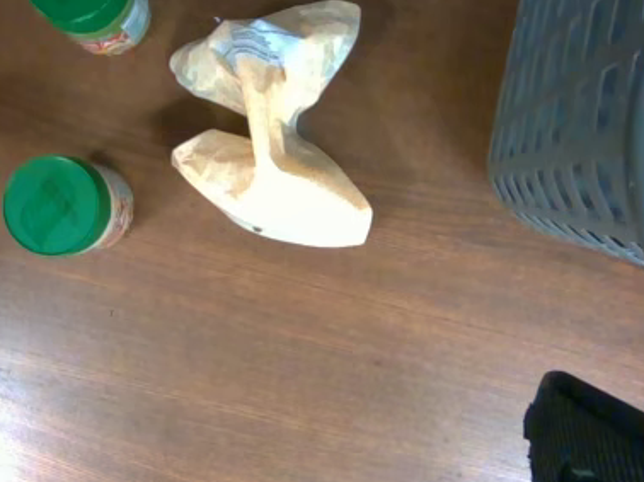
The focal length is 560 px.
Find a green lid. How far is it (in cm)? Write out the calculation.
Location: (57, 191)
Endpoints: (4, 205), (109, 205)
Span in the image = 109 − 4 = 105 px
True span ≈ 6.8 cm
Depth = focal length × true span / span in the image = 560 × 6.8 / 105 = 36.3 cm
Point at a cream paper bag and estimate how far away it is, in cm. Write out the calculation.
Location: (261, 68)
Endpoints: (263, 19), (274, 239)
Span in the image = √((274 − 263)² + (239 − 19)²) = 220 px
True span ≈ 15.1 cm
Depth = focal length × true span / span in the image = 560 × 15.1 / 220 = 38.4 cm
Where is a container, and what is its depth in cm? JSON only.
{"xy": [575, 138], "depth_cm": 22.8}
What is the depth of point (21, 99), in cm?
44.4
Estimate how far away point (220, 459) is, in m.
0.430
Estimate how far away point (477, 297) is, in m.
0.412
